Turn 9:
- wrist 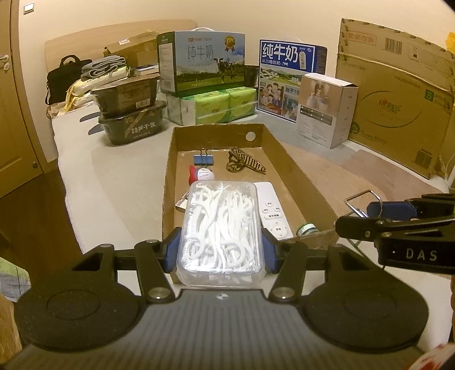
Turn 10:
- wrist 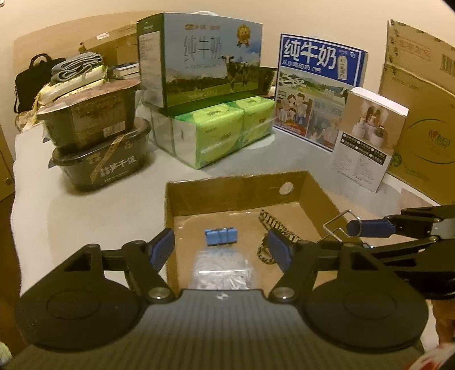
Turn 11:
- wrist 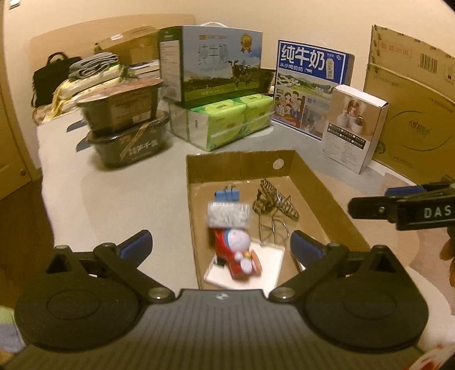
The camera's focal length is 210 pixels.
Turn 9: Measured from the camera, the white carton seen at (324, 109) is 0.498 m away.
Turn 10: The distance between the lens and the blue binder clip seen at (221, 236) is 0.261 m.
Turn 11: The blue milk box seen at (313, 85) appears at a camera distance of 0.524 m.
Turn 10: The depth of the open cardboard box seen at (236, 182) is 0.290 m.
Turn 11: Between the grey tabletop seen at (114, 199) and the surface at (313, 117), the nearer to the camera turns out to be the grey tabletop seen at (114, 199).
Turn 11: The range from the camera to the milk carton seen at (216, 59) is 0.454 m.
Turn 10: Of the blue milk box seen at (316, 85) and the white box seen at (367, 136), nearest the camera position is the white box.
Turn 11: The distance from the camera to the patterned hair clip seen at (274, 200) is 0.355 m.
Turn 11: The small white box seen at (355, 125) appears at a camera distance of 0.412 m.
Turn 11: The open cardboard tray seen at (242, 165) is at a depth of 0.393 m.
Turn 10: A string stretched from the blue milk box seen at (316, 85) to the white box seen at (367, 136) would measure 0.189 m.
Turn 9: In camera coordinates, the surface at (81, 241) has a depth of 0.279 m.
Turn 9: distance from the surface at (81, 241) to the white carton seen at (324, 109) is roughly 0.616 m
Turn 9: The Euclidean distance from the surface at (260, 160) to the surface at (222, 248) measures 0.356 m.
